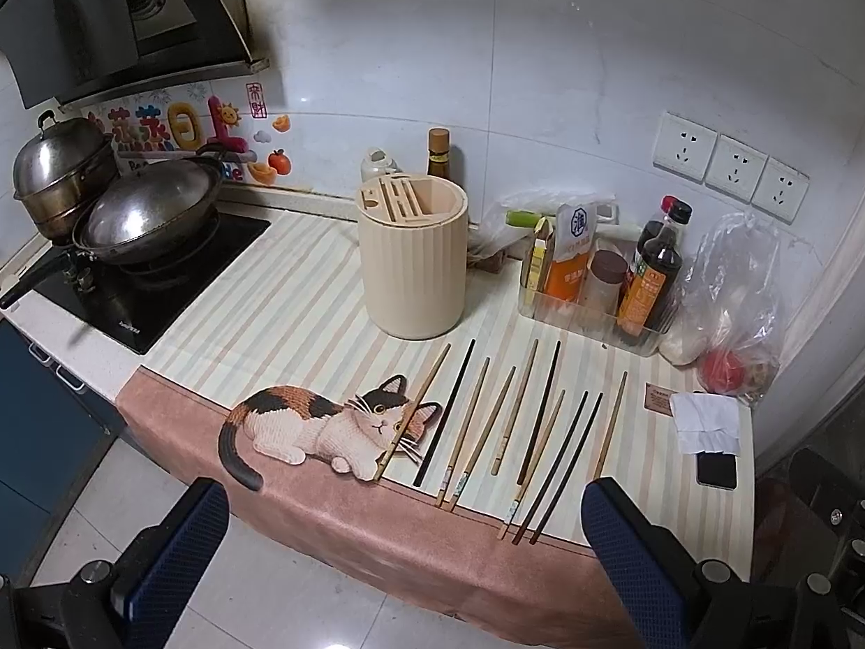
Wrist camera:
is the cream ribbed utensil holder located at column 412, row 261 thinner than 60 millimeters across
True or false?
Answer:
False.
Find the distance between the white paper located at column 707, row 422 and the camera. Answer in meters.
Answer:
About 0.500 meters.
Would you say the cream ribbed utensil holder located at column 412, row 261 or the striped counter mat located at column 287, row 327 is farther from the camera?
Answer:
The striped counter mat.
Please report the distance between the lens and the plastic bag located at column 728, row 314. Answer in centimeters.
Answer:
About 49.6 centimeters.
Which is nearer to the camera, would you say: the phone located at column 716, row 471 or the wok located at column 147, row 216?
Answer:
The phone.
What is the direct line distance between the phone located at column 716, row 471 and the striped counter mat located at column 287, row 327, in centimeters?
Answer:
About 67.6 centimeters.
